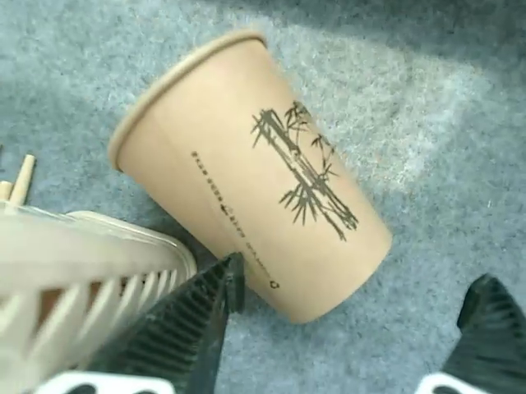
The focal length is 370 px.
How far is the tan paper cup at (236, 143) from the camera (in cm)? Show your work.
True size: about 8.6 cm
Edge pixels: (161, 77), (376, 267)
Size in pixels = sqrt((376 - 161)^2 + (267 - 77)^2) = 287 px
Distance = focal length * true size / size in pixels = 370 * 8.6 / 287 = 11.1 cm
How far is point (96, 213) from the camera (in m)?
0.173
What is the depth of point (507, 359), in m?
0.079
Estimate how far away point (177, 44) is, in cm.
18.7
